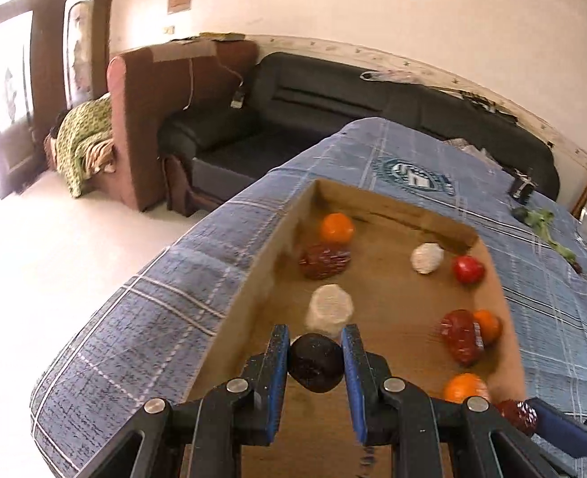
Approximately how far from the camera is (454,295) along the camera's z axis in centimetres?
23.1

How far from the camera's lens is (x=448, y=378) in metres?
0.160

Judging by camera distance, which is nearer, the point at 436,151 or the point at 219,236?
the point at 219,236

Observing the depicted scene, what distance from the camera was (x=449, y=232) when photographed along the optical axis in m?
0.277

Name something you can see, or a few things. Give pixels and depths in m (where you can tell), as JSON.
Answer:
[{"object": "dark sofa", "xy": [318, 106], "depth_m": 1.359}, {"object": "green leafy sprig", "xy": [550, 232]}, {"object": "dark round fruit", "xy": [315, 362], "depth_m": 0.104}, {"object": "shallow cardboard tray", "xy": [395, 302], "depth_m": 0.215}, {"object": "red tomato", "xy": [467, 269], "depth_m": 0.235}]

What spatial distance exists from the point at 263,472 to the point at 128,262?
1334 mm

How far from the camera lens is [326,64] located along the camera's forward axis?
1307 millimetres

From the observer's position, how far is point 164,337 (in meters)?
0.167

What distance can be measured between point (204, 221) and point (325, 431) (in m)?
0.219

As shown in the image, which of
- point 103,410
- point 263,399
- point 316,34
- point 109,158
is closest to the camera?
point 263,399

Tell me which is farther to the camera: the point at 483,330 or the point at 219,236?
the point at 219,236

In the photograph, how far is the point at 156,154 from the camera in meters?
1.302

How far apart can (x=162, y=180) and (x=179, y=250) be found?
1.397 metres

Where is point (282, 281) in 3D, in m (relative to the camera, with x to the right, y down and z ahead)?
(-0.009, 0.034, 0.219)

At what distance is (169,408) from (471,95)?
5.511ft

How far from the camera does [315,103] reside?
1.358 meters

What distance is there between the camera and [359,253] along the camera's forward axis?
10.17 inches

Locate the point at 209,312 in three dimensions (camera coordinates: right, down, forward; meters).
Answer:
(-0.062, 0.053, 0.191)
